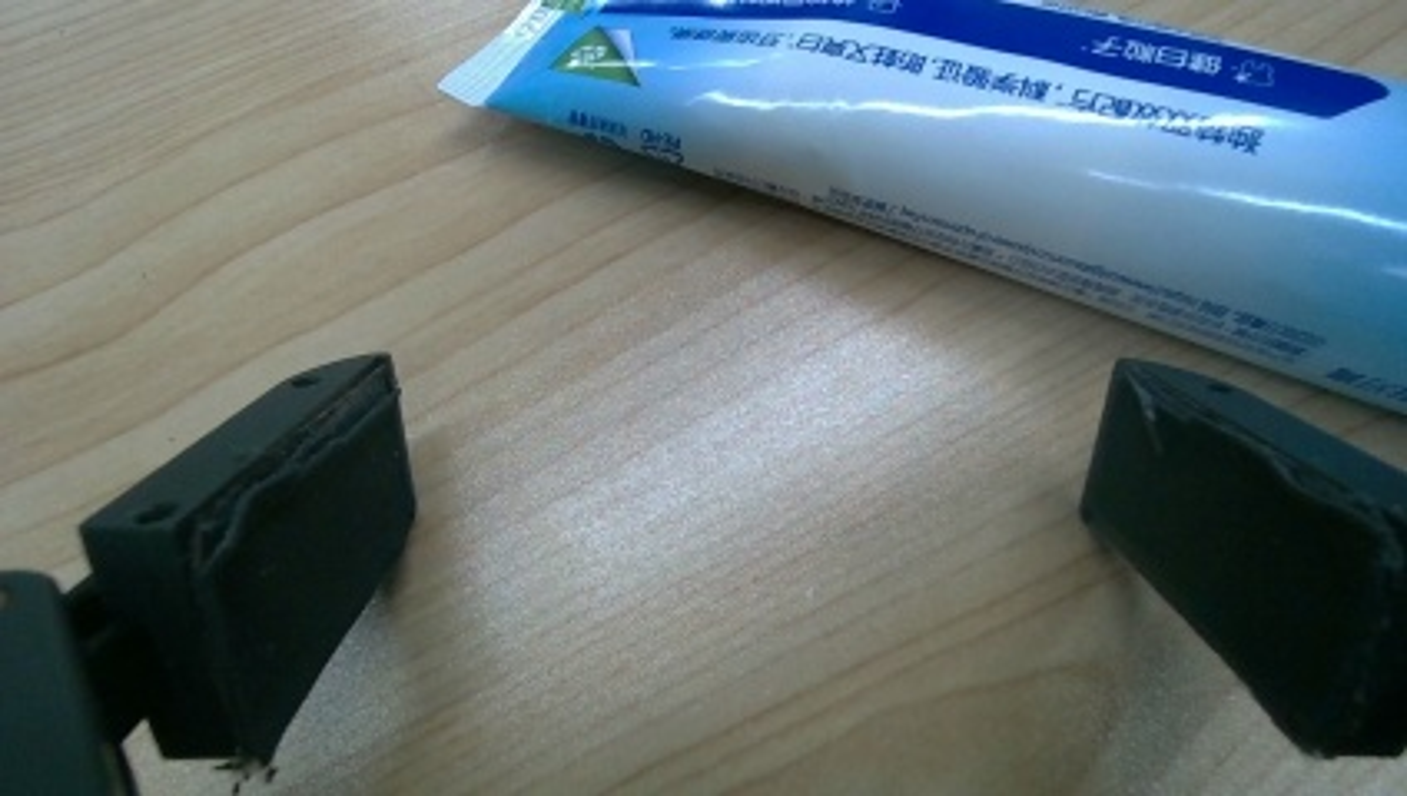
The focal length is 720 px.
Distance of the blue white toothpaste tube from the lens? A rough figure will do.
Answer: 3 inches
